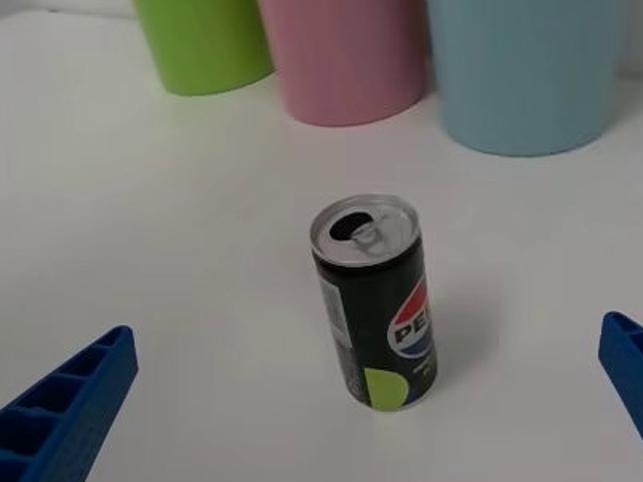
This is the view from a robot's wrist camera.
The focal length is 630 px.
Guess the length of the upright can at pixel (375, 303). roughly 11.3 cm
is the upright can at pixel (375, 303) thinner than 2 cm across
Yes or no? no
